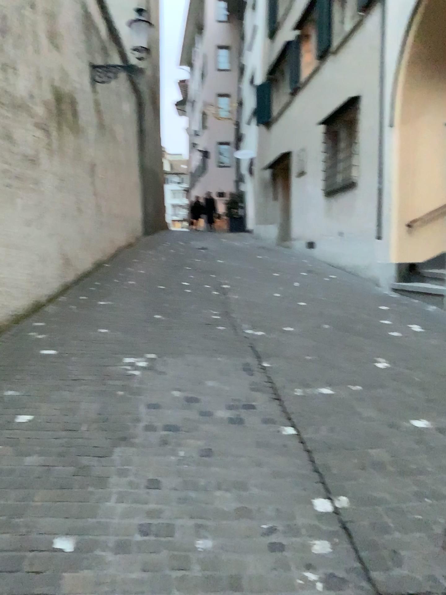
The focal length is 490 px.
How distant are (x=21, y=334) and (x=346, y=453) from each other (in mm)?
3384

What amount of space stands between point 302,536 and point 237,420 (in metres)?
1.16

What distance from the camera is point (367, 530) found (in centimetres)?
221

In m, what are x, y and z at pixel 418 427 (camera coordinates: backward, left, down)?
(-3.16, -1.25, 0.87)

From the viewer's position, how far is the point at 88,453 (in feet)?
8.97

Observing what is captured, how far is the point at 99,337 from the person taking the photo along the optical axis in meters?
4.84

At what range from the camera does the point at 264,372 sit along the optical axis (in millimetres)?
4176

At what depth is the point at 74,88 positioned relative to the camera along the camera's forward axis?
7.06 ft

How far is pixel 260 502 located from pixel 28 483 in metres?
1.14

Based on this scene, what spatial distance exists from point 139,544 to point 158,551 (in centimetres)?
9

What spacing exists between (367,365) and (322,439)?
145cm

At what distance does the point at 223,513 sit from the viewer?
2.28 m

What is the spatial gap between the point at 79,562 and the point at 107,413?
1374mm

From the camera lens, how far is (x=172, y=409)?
339 cm

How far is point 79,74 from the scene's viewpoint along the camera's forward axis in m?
2.15

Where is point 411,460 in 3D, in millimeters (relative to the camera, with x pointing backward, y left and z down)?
(-2783, -1066, 953)

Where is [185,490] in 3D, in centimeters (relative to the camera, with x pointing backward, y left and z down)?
(-244, 18, 98)

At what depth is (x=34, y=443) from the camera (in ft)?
9.20
